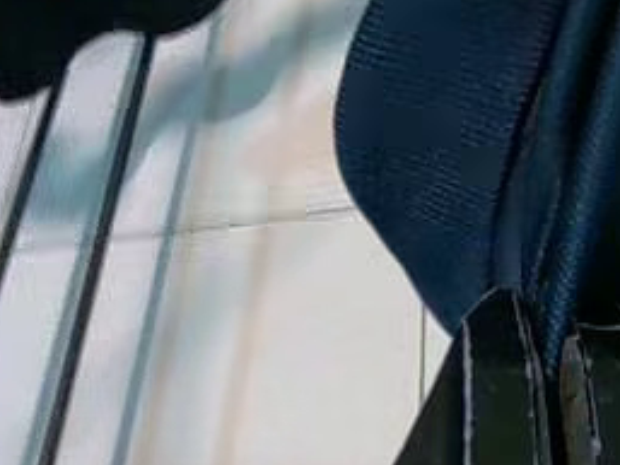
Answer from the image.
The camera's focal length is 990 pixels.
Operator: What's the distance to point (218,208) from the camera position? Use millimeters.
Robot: ~1121 millimeters.
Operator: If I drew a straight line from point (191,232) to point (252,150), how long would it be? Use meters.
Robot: ~0.116 meters.
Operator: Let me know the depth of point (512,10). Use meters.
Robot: ~0.106 meters.
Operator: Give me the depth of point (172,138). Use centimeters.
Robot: ~120.1 centimeters.
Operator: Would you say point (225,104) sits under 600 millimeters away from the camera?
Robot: No.
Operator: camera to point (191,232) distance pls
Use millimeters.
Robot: ~1119 millimeters.
